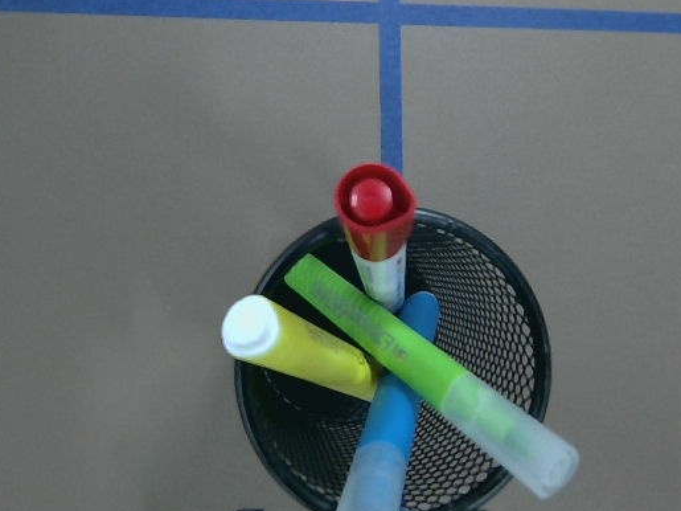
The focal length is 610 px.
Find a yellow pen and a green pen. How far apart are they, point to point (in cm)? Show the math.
Yellow pen: pixel (262, 334), depth ≈ 14.7 cm
Green pen: pixel (526, 448), depth ≈ 15.7 cm
Difference in the image plane ≈ 7.4 cm
Depth difference = 15.7 - 14.7 = 1.0 cm
Distance = sqrt(difference in the image plane^2 + depth difference^2) = sqrt(7.4^2 + 1.0^2) = 7.5 cm
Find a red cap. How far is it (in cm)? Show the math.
Pixel: (374, 199)
Opposite edges: (342, 227), (412, 192)
Size in pixels = sqrt((412 - 342)^2 + (227 - 192)^2) = 78 px
Real size ≈ 1.7 cm
Depth = focal length * real size / size in pixels = 610 * 1.7 / 78 = 13.3 cm
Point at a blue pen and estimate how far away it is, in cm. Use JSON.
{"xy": [370, 497], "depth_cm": 15.0}
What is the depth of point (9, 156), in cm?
25.6
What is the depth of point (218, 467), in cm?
25.7
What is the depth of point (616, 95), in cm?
28.7
